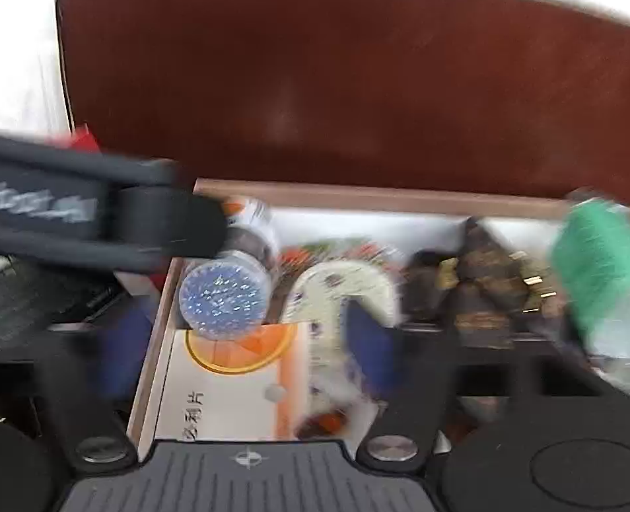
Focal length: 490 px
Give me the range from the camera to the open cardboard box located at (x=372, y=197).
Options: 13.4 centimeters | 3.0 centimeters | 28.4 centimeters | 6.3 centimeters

28.4 centimeters

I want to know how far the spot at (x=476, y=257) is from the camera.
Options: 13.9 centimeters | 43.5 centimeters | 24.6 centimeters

24.6 centimeters

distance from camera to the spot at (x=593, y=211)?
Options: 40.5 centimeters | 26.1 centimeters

26.1 centimeters

